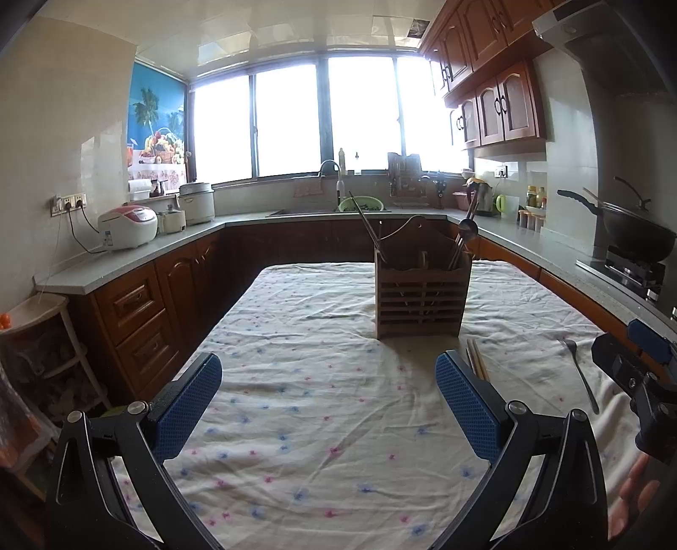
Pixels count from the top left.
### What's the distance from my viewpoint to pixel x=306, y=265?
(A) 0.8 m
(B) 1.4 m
A

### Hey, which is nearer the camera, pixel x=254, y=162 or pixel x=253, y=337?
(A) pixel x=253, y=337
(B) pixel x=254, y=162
A

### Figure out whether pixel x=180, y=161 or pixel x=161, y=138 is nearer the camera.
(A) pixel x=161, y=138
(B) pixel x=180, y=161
A

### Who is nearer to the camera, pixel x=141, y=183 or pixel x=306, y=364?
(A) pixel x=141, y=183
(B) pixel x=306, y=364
B

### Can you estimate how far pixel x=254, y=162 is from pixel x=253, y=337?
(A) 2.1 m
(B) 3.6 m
A

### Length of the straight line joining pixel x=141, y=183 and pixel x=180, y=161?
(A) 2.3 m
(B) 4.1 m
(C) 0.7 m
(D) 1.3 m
C

